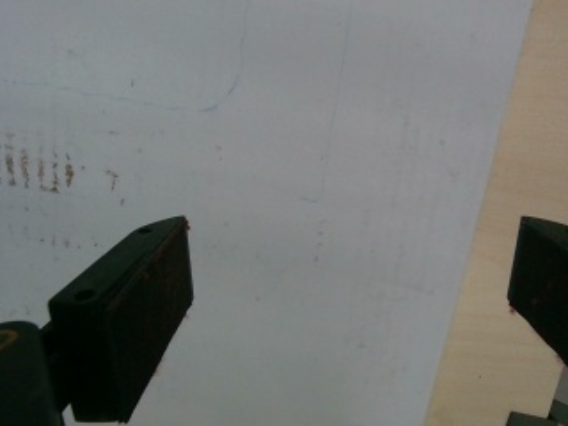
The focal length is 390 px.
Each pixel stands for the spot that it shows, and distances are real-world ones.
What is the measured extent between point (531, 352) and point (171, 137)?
34.2 cm

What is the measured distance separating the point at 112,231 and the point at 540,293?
29.2cm

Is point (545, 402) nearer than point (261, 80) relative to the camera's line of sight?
No

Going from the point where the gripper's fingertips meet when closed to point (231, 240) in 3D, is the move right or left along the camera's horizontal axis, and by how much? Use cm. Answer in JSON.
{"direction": "left", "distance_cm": 5.7}

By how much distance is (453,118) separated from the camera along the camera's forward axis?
0.885 ft

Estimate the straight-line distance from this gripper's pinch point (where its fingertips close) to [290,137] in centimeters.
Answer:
18.1

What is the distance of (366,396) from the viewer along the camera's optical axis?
31.3 cm

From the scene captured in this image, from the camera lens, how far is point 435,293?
0.963ft

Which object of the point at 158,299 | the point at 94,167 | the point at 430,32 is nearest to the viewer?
the point at 158,299

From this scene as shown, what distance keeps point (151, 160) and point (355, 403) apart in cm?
25.3

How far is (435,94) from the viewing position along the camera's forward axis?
268 millimetres

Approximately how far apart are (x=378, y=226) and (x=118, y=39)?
23.0 cm

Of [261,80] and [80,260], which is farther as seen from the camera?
[80,260]

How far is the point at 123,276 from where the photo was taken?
0.07 metres

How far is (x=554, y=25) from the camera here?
26.7 centimetres

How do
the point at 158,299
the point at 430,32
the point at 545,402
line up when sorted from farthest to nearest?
the point at 545,402
the point at 430,32
the point at 158,299

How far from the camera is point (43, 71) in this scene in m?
0.29

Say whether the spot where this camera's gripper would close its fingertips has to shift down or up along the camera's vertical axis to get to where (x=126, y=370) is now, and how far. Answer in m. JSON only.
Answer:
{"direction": "down", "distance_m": 0.021}

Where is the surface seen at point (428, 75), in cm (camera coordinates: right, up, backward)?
(10.3, 9.8, -26.6)

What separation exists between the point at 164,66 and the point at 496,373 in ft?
1.19

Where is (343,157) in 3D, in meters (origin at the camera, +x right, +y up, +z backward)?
(0.044, 0.041, -0.281)

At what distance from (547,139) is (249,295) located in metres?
0.26

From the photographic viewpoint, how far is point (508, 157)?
0.29 metres

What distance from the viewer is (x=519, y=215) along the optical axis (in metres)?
0.29

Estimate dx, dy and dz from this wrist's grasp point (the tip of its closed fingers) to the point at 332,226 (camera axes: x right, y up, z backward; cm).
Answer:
(2.0, -0.4, -17.9)

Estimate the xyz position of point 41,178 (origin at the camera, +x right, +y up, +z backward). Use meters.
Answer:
(-0.180, 0.026, -0.302)

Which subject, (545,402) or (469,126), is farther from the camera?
(545,402)
